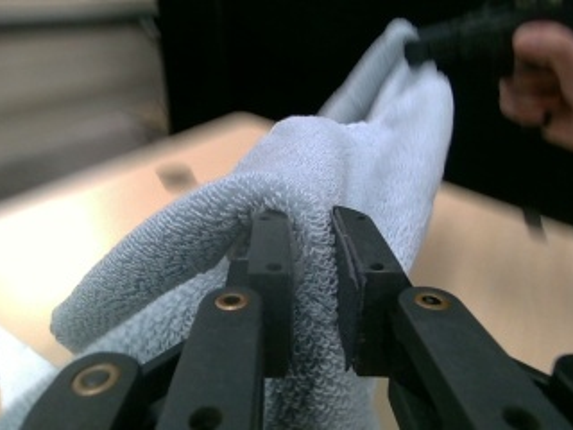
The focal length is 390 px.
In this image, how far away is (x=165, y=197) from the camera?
0.518 metres

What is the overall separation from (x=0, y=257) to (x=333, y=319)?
0.427 metres

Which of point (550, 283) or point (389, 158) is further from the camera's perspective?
point (550, 283)

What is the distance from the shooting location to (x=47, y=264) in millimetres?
390

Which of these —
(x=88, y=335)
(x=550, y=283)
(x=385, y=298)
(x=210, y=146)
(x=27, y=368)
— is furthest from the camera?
(x=210, y=146)

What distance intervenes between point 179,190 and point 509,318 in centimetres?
42.3

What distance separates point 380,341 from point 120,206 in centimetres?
47.1

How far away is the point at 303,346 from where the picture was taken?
9.6 cm

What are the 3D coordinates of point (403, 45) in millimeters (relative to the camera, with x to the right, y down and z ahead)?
(99, -144, 333)

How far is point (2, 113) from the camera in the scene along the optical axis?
4.251 ft

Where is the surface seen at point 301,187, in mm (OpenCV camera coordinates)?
(5, -9, 131)

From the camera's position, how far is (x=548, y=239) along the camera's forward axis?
526mm

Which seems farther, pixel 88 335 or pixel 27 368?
pixel 27 368

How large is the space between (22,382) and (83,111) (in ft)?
5.008

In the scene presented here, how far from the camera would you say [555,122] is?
0.340m

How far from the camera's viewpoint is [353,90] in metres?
0.348

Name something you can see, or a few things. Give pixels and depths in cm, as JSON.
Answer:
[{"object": "towel", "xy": [359, 169], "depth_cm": 18.8}]

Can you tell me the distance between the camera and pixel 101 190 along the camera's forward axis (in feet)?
1.693
